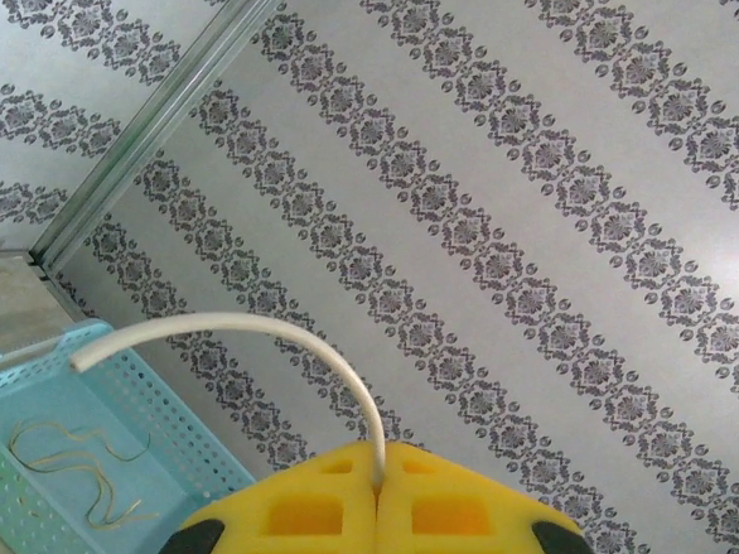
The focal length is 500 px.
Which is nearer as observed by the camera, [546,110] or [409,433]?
[546,110]

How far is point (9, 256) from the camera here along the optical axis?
69.2 cm

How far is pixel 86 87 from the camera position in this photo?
602 mm

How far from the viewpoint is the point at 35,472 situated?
0.498 metres

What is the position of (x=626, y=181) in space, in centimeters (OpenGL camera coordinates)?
(30.3, 11.3, -58.1)

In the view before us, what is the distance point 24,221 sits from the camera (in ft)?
2.310

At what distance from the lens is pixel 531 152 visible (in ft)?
1.984

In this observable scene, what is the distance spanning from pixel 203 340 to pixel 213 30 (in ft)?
1.407

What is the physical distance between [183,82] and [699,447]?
81.2cm

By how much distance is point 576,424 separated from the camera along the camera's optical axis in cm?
61.9

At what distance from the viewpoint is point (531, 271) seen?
2.024 feet

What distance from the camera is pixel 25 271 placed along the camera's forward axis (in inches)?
27.22

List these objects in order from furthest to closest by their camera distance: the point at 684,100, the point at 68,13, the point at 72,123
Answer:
the point at 72,123 → the point at 684,100 → the point at 68,13

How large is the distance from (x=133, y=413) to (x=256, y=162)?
367mm

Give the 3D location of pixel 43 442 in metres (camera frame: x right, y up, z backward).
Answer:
(-0.352, -0.178, -0.528)

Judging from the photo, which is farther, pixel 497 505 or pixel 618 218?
pixel 618 218

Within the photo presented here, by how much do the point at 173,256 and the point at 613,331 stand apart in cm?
61.4
